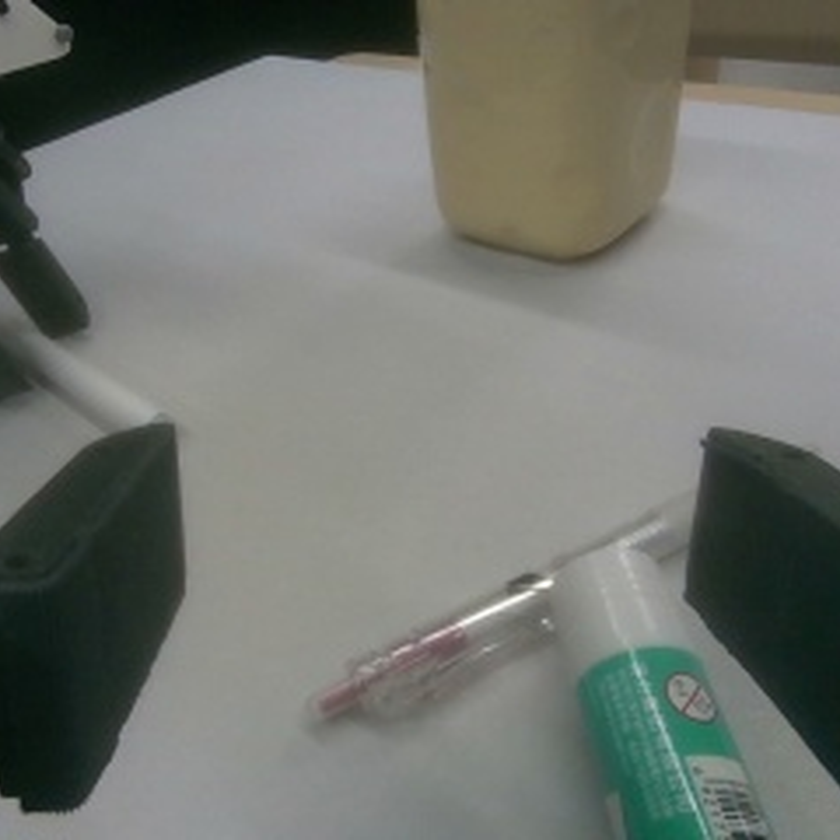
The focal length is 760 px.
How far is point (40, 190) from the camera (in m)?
0.467
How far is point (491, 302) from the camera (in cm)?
29.8
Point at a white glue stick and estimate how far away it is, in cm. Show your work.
Position in the image: (680, 796)
Edges: (589, 732), (709, 683)
Apparent span = √((709 - 589)² + (732 - 683)²) = 130 px
Actual span ≈ 2.3 cm
Distance from the camera = focal length × actual span / apparent span = 760 × 2.3 / 130 = 13.4 cm
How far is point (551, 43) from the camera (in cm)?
25.7
